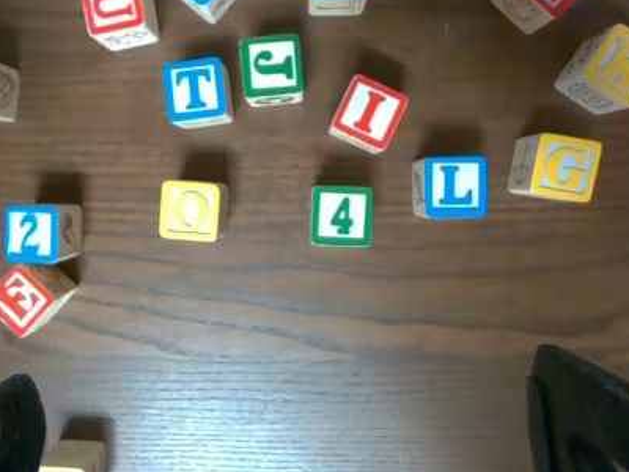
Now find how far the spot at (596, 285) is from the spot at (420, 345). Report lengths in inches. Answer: 4.0 in
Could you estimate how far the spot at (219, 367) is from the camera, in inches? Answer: 11.8 in
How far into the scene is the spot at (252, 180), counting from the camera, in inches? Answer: 11.4 in
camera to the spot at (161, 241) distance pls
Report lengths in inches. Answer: 11.5 in
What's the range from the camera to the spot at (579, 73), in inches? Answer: 10.3 in
